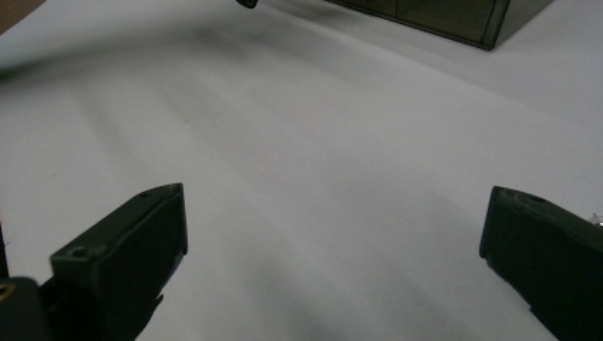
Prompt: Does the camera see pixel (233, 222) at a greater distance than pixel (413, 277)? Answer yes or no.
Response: yes

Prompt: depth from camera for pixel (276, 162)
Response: 17.5 cm

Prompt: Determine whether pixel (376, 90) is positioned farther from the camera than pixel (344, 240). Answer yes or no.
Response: yes

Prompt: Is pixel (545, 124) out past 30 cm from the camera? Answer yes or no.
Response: no

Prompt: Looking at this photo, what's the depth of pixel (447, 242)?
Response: 13.1 cm

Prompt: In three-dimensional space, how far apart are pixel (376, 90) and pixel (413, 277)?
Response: 12.3 cm

